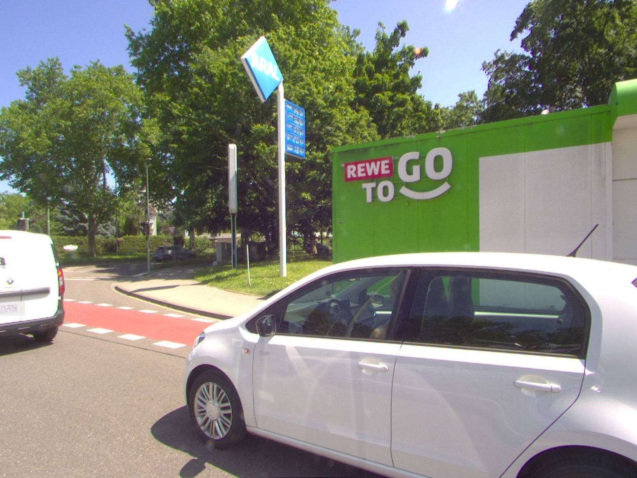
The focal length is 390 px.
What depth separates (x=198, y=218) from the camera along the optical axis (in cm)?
2184

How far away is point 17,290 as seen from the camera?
18.3 ft

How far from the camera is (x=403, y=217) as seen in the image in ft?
30.7

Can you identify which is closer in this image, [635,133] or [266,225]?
[635,133]

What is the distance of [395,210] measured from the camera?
9.45m

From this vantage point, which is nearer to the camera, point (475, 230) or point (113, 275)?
point (475, 230)

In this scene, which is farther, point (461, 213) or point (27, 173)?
point (27, 173)

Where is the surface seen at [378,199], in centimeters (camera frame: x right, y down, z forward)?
(147, -93, 962)

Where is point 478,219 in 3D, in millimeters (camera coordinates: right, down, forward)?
(3439, -401, 8467)

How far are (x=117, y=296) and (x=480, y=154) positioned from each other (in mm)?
11358

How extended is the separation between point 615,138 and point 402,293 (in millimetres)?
7263

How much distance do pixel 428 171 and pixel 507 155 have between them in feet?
5.28

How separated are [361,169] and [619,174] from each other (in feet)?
16.9

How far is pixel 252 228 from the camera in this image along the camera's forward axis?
98.0 ft

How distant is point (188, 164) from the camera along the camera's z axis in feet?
82.6

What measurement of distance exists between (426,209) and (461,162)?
47.9 inches

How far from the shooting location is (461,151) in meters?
8.66

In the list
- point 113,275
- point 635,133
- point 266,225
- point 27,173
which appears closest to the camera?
point 635,133

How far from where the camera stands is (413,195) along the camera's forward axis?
9092mm

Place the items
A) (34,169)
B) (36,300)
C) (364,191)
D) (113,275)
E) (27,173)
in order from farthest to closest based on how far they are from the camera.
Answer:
(27,173), (34,169), (113,275), (364,191), (36,300)

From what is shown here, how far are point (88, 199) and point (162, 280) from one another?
26700mm

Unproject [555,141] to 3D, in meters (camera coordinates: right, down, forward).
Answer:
(4.63, -1.83, 7.74)

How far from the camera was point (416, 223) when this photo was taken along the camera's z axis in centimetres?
919
